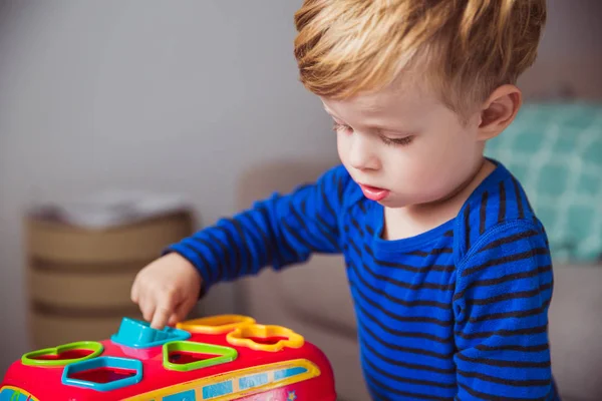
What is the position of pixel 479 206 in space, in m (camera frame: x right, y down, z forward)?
(0.17, 0.01, 0.70)

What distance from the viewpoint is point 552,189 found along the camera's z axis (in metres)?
1.55

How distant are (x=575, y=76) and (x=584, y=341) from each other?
1.04m

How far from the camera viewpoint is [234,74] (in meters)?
2.18

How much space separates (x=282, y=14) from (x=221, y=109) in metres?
0.34

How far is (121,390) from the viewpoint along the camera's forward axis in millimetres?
600

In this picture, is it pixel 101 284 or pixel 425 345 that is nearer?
pixel 425 345

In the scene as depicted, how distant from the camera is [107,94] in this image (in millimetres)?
2047

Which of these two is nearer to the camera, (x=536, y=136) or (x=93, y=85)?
(x=536, y=136)

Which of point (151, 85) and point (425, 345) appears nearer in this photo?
point (425, 345)

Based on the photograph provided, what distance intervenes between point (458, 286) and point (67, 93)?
62.4 inches

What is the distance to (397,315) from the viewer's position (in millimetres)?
759

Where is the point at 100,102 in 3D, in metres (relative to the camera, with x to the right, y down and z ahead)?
(-0.56, -0.27, 2.04)

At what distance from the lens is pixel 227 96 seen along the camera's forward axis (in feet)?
7.17

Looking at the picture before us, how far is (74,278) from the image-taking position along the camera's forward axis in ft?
5.43

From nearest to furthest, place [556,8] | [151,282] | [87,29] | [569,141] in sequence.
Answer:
[151,282] → [569,141] → [87,29] → [556,8]

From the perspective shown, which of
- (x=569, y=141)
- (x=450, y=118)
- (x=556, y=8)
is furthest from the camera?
(x=556, y=8)

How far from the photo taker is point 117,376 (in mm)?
683

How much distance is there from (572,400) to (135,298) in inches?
29.2

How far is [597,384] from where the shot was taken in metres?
1.13

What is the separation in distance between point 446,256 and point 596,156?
0.96 meters

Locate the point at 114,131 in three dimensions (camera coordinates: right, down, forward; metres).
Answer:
(-0.53, -0.19, 2.07)

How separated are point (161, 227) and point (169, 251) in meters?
0.88
